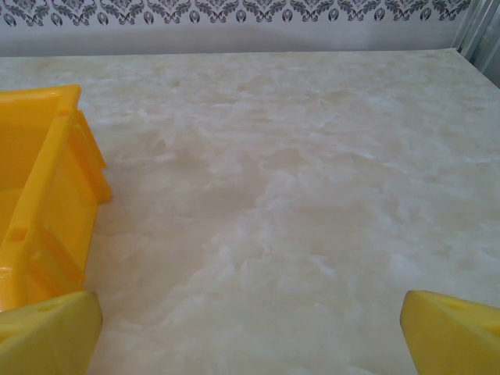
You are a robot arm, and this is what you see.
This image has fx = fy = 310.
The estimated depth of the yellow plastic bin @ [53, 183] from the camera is 15 cm.
